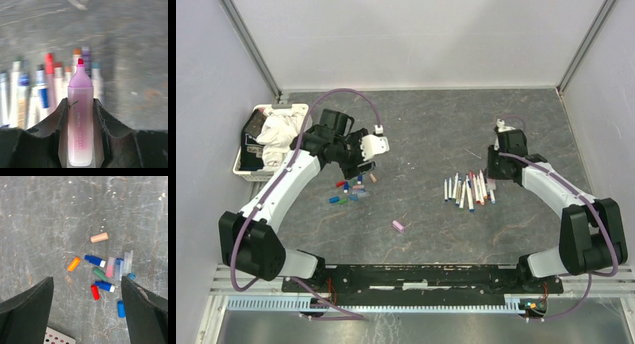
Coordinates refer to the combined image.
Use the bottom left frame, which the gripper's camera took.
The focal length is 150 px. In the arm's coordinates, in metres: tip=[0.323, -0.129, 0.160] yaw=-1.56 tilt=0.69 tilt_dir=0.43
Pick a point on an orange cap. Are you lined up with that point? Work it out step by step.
Orange cap: at (73, 264)
Where the gripper would land if lowered vertically: (112, 250)
Error right in the image: about -0.075 m
Error up in the image: about -0.030 m
Image right, in the arm's axes = (cos(yaw), sin(yaw)) = (cos(-1.56), sin(-1.56)) = (0.011, -1.000)
Image up, in the arm's axes = (-sin(yaw), cos(yaw)) = (1.000, 0.011)
Move = error right * image right + error up * image up = -0.075 * (0.011, -1.000) + (-0.030) * (1.000, 0.011) = (-0.031, 0.075) m
Target = tip + move = (0.323, -0.129) + (-0.031, 0.075) = (0.292, -0.054) m
Length of the move = sqrt((-0.031)^2 + 0.075^2) = 0.081 m
Lined up (within 0.02 m)? 0.081 >= 0.02, so no
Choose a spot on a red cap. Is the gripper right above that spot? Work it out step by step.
Red cap: at (95, 291)
Where the gripper would land if lowered vertically: (112, 250)
Error right in the image: about -0.031 m
Error up in the image: about -0.088 m
Image right, in the arm's axes = (cos(yaw), sin(yaw)) = (cos(-1.56), sin(-1.56)) = (0.011, -1.000)
Image up, in the arm's axes = (-sin(yaw), cos(yaw)) = (1.000, 0.011)
Move = error right * image right + error up * image up = -0.031 * (0.011, -1.000) + (-0.088) * (1.000, 0.011) = (-0.088, 0.030) m
Target = tip + move = (0.323, -0.129) + (-0.088, 0.030) = (0.235, -0.099) m
Length of the move = sqrt((-0.088)^2 + 0.030^2) = 0.093 m
Lined up (within 0.02 m)? 0.093 >= 0.02, so no
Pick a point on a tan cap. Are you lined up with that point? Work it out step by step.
Tan cap: at (99, 237)
Where the gripper would land if lowered vertically: (112, 250)
Error right in the image: about -0.023 m
Error up in the image: about 0.024 m
Image right, in the arm's axes = (cos(yaw), sin(yaw)) = (cos(-1.56), sin(-1.56)) = (0.011, -1.000)
Image up, in the arm's axes = (-sin(yaw), cos(yaw)) = (1.000, 0.011)
Move = error right * image right + error up * image up = -0.023 * (0.011, -1.000) + 0.024 * (1.000, 0.011) = (0.024, 0.023) m
Target = tip + move = (0.323, -0.129) + (0.024, 0.023) = (0.347, -0.106) m
Length of the move = sqrt(0.024^2 + 0.023^2) = 0.033 m
Lined up (within 0.02 m)? 0.033 >= 0.02, so no
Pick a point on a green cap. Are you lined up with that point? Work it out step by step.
Green cap: at (99, 273)
Where the gripper would land if lowered vertically: (112, 250)
Error right in the image: about -0.023 m
Error up in the image: about -0.047 m
Image right, in the arm's axes = (cos(yaw), sin(yaw)) = (cos(-1.56), sin(-1.56)) = (0.011, -1.000)
Image up, in the arm's axes = (-sin(yaw), cos(yaw)) = (1.000, 0.011)
Move = error right * image right + error up * image up = -0.023 * (0.011, -1.000) + (-0.047) * (1.000, 0.011) = (-0.047, 0.022) m
Target = tip + move = (0.323, -0.129) + (-0.047, 0.022) = (0.276, -0.107) m
Length of the move = sqrt((-0.047)^2 + 0.022^2) = 0.052 m
Lined up (within 0.02 m)? 0.052 >= 0.02, so no
